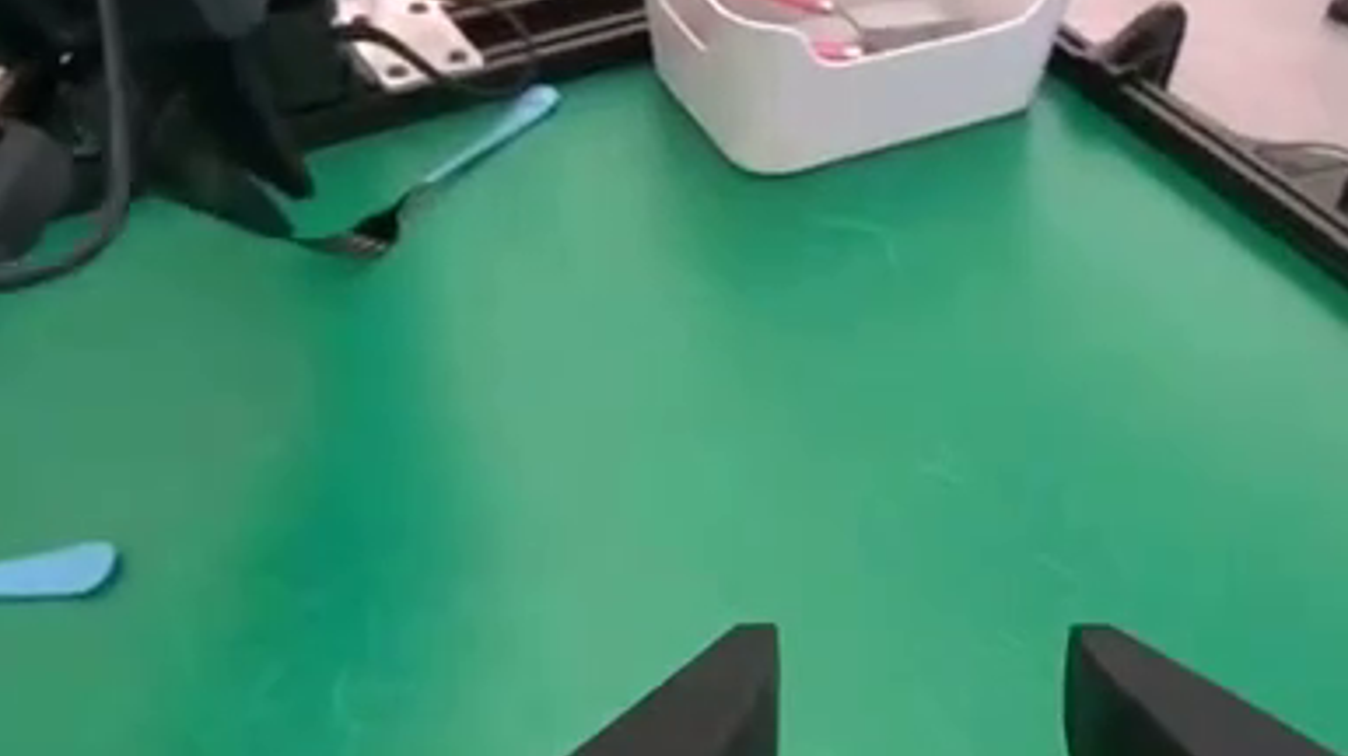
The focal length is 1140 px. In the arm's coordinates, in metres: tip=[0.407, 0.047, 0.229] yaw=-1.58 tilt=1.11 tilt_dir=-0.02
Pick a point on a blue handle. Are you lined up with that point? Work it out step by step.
Blue handle: at (57, 575)
Spot straight below the gripper: below the image
Error right in the image ≈ -0.260 m
Error up in the image ≈ 0.170 m
Image right, in the arm's axes = (cos(yaw), sin(yaw)) = (cos(-1.58), sin(-1.58)) = (-0.009, -1.000)
Image up, in the arm's axes = (-sin(yaw), cos(yaw)) = (1.000, -0.009)
Move = error right × image right + error up × image up = -0.260 × (-0.009, -1.000) + 0.170 × (1.000, -0.009) = (0.172, 0.258) m
Target = tip + move = (0.407, 0.047) + (0.172, 0.258) = (0.579, 0.305) m
Length of the move = √(0.172² + 0.258²) = 0.310 m
Lined up (within 0.02 m)? 0.310 ≥ 0.02, so no
